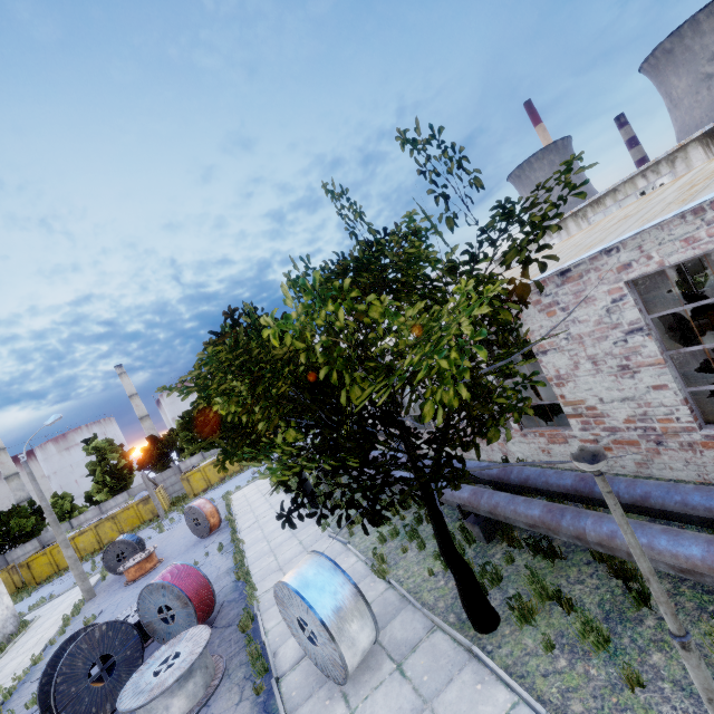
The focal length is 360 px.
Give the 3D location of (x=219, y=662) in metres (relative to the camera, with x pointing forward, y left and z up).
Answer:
(8.89, 3.43, -7.60)

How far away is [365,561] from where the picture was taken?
9.98m

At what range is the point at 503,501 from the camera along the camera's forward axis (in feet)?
24.1

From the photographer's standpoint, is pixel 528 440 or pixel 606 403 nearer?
pixel 606 403

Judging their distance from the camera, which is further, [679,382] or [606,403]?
[606,403]

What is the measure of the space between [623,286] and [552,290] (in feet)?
4.56

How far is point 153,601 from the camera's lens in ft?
34.7

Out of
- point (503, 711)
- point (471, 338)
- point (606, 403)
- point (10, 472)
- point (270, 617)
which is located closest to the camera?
point (471, 338)

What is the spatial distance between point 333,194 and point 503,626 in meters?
7.49

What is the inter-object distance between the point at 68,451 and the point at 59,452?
137 cm

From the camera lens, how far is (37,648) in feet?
53.7

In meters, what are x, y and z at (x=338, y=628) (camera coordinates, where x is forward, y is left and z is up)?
(6.16, 0.32, -4.69)

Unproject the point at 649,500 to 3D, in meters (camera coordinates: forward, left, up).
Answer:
(5.66, -4.64, -2.27)

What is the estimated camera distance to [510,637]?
5.89 m

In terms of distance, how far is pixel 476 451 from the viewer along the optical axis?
4.12 meters

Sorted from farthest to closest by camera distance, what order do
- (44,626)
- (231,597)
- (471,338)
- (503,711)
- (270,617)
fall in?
(44,626) → (231,597) → (270,617) → (503,711) → (471,338)

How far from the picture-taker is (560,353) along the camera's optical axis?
27.9 ft

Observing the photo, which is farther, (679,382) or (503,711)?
(679,382)

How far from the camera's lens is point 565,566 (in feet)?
22.1

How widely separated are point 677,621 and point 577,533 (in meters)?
2.32

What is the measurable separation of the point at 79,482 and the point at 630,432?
266ft

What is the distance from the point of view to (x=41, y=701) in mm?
8695

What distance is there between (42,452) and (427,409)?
84346 millimetres
